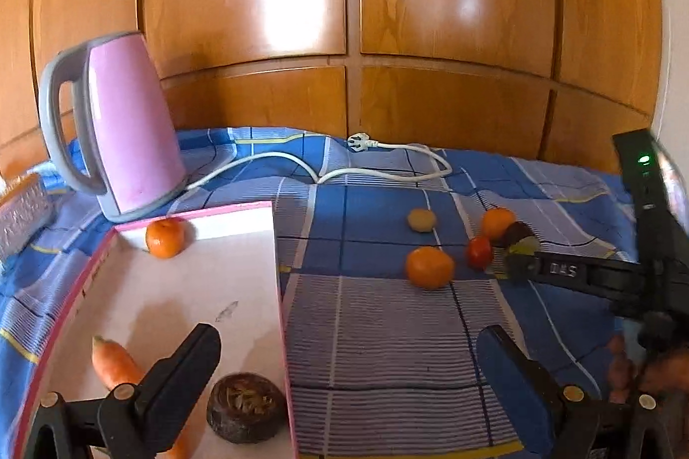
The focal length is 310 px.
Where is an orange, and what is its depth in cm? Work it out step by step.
Location: (429, 267)
Edges: (405, 267), (454, 267)
Apparent span = 454 − 405 = 49 px
Real span ≈ 4.0 cm
Distance from the camera = focal length × real span / apparent span = 310 × 4.0 / 49 = 25.3 cm
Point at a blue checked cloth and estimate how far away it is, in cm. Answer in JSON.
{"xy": [407, 443], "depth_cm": 13.6}
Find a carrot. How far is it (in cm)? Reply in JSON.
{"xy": [113, 364], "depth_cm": 13.4}
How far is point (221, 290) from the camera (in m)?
0.230
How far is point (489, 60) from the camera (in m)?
0.430
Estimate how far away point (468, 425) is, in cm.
14.2
